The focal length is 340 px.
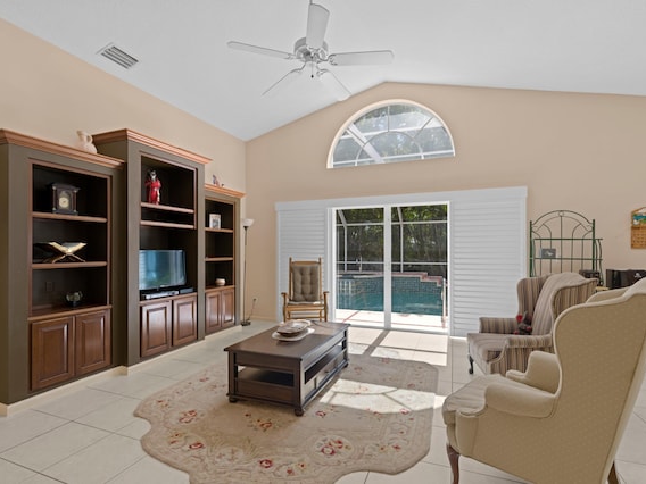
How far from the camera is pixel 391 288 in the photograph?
5.56 metres

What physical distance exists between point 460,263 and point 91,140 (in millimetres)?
4853

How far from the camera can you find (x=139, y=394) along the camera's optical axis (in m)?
3.14

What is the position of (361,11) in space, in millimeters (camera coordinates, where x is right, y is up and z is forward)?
(378, 2279, 3405)

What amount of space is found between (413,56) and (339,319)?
4143 mm

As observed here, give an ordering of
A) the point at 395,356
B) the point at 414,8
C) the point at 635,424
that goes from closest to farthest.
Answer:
the point at 635,424
the point at 414,8
the point at 395,356

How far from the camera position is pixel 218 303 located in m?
5.11

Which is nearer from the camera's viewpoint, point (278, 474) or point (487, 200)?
point (278, 474)

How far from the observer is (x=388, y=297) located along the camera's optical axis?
5563mm

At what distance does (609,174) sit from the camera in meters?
4.37

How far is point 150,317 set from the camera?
390 centimetres

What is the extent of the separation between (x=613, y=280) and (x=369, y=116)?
4037mm

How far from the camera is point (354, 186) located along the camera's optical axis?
5.66 m

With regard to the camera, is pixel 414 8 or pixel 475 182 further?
pixel 475 182

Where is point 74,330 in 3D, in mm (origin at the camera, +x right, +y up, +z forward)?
(-2316, -822, 3217)

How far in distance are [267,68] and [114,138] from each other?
2.02 meters

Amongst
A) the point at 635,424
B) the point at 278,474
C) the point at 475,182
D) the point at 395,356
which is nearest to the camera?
the point at 278,474

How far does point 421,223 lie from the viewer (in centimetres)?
545

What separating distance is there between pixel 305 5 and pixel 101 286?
11.5 ft

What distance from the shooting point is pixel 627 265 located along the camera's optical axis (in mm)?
4303

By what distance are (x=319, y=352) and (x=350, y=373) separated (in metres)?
0.77

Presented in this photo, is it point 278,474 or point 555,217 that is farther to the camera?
point 555,217

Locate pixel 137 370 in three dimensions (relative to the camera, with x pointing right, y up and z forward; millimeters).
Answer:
(-2005, -1393, 3720)
